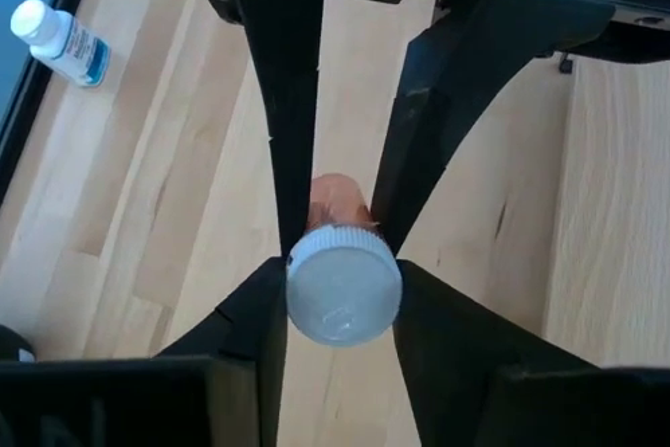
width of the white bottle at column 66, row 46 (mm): 52
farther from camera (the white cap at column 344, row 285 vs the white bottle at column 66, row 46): white bottle
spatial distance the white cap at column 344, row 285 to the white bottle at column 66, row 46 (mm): 435
